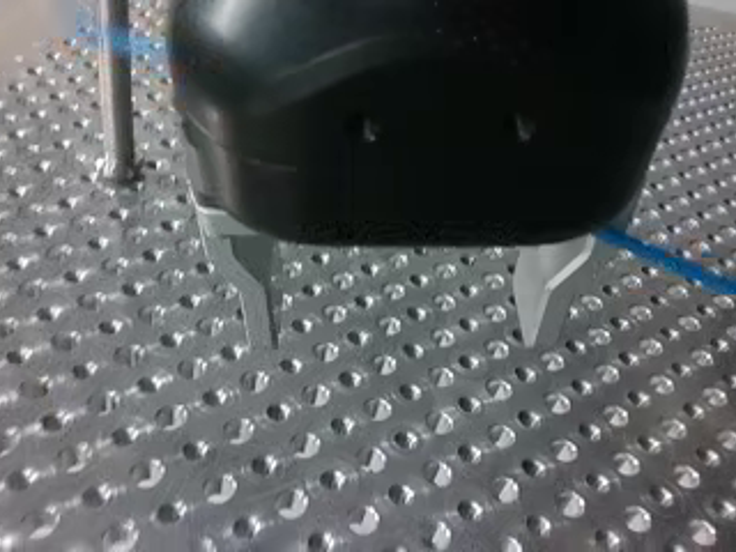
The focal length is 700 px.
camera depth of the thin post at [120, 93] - 0.268m
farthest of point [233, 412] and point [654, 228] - point [654, 228]
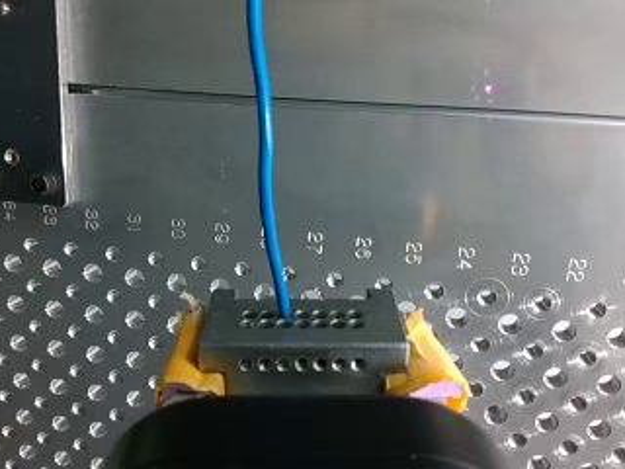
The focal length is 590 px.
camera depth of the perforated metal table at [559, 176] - 0.219m
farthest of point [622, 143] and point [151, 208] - point [151, 208]
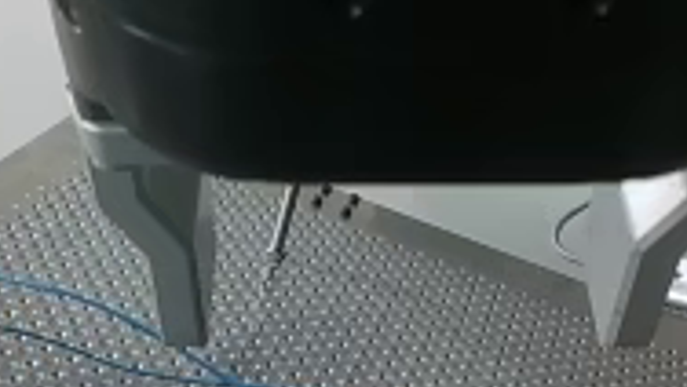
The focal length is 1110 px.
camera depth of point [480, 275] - 1.014m
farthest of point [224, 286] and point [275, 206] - point [275, 206]
